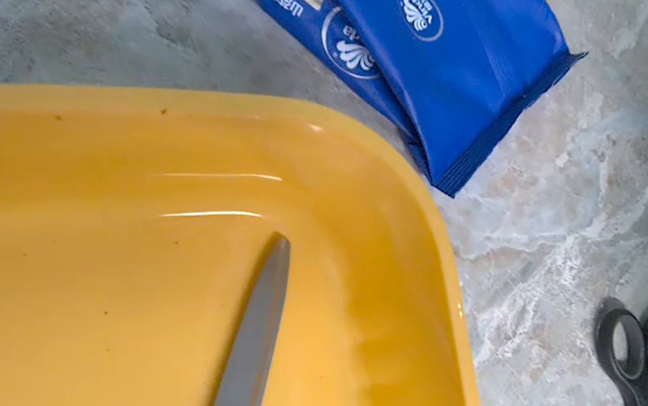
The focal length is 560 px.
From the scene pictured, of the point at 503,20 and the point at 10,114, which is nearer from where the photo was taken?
the point at 10,114

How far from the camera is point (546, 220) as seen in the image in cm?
26.9

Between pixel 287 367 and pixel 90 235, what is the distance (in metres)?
0.076

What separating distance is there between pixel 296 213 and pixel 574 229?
15.4 centimetres

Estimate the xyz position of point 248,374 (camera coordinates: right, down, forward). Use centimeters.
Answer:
(-2.4, 5.6, 19.7)

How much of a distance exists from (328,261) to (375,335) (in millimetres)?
33

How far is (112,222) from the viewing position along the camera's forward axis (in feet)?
0.652

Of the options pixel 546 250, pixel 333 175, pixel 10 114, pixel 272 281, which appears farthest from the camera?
pixel 546 250

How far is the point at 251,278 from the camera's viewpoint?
0.209 meters

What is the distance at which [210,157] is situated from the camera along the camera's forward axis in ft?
0.591

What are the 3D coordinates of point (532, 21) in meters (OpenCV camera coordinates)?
(0.102, -0.082, 0.260)

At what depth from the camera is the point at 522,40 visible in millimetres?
258

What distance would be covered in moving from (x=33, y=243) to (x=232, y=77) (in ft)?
0.285

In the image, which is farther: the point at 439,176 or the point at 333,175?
the point at 439,176

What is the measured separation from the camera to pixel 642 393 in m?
0.266

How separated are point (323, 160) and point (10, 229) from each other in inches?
3.71

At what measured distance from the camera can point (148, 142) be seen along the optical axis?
0.540ft

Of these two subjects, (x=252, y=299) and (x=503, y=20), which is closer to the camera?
(x=252, y=299)

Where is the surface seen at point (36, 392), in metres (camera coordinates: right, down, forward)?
(-0.082, 0.053, 0.183)

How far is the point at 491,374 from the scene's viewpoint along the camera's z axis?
0.240 metres

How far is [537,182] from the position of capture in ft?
0.895

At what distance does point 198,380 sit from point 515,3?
0.204m

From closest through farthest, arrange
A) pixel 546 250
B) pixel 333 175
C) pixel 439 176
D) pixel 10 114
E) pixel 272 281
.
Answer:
pixel 10 114 → pixel 333 175 → pixel 272 281 → pixel 439 176 → pixel 546 250
